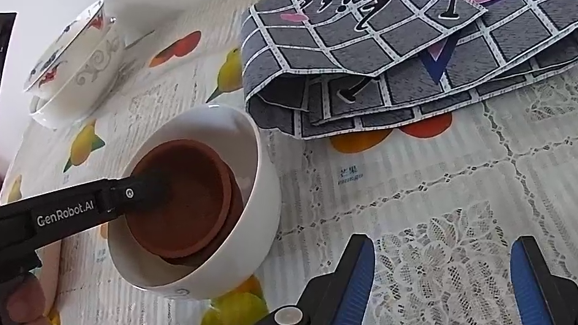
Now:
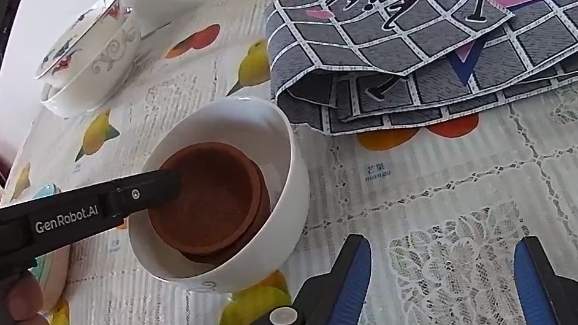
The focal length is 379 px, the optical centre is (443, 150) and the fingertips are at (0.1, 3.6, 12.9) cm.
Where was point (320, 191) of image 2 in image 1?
[294, 196]
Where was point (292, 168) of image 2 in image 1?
[259, 174]
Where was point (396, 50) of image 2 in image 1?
[367, 51]
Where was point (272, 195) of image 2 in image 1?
[243, 201]
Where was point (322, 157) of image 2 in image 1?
[296, 162]
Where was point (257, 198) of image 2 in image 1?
[227, 204]
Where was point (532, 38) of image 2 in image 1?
[506, 33]
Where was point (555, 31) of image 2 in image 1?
[528, 25]
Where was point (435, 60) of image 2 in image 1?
[406, 59]
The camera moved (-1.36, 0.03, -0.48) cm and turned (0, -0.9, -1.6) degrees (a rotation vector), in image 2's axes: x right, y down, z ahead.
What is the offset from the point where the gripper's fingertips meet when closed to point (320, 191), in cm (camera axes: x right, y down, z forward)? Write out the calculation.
Match in image 1: (294, 196)
Lens distortion: too large to triangulate
Depth by eye ≈ 23.2 cm
Right of the camera ≈ -7.8 cm
Down from the camera ≈ 2.7 cm
From the fingertips = (right, down, depth) − fingertips = (-7.8, 2.7, 23.2) − (0.1, 3.6, 12.9) = (-7.9, -0.9, 10.3) cm
Would the fingertips close on that exact spot? no
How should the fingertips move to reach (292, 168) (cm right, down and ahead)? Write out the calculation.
Match in image 1: (259, 174)
Lens distortion: too large to triangulate
Depth by eye ≈ 17.1 cm
Right of the camera ≈ -7.2 cm
Down from the camera ≈ 0.9 cm
From the fingertips = (right, down, depth) − fingertips = (-7.2, 0.9, 17.1) − (0.1, 3.6, 12.9) = (-7.3, -2.7, 4.2) cm
Would the fingertips close on that exact spot? no
